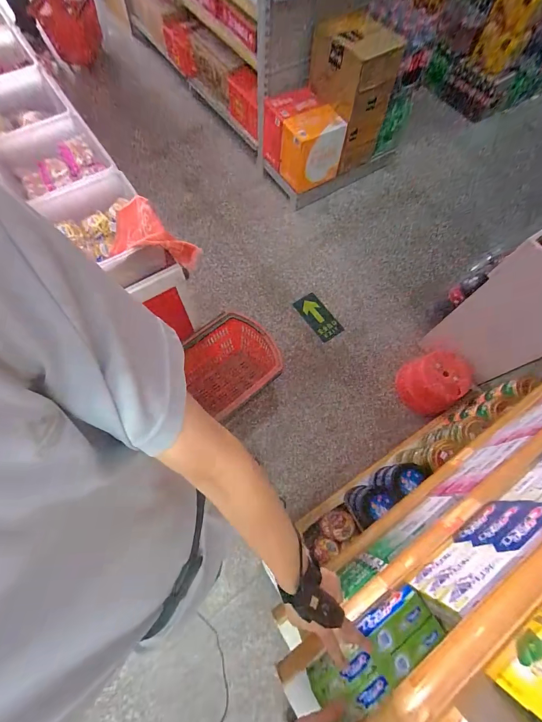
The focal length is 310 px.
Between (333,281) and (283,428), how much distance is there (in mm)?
877

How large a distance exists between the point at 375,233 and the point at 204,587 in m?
1.953

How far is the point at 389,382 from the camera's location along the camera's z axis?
60.82 inches

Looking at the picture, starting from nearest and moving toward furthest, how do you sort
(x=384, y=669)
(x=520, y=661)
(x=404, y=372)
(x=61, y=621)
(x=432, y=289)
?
(x=61, y=621)
(x=520, y=661)
(x=384, y=669)
(x=404, y=372)
(x=432, y=289)

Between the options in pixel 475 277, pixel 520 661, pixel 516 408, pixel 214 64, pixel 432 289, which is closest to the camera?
pixel 520 661

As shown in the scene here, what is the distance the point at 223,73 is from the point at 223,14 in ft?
1.105

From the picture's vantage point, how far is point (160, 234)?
0.819 metres

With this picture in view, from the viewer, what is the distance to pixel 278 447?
1466 mm

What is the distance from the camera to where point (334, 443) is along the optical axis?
4.812 feet

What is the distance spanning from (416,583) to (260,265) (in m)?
1.597

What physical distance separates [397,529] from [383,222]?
1645 millimetres

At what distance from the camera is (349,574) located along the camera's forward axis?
71.1cm

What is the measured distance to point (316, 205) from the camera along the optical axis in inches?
74.50

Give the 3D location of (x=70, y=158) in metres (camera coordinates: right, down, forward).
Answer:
(-0.648, -0.658, 1.011)

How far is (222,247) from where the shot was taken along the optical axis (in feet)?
5.877

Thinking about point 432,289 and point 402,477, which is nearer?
point 402,477

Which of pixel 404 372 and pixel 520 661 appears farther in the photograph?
pixel 404 372

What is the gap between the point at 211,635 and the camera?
47.56 inches

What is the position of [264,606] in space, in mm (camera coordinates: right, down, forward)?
(-25, 956, 1216)

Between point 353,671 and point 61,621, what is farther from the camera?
point 353,671

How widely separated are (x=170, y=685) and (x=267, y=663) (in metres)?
0.357

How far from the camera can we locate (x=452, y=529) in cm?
58.4

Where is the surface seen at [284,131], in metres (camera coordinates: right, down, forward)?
(0.072, -1.190, 1.620)
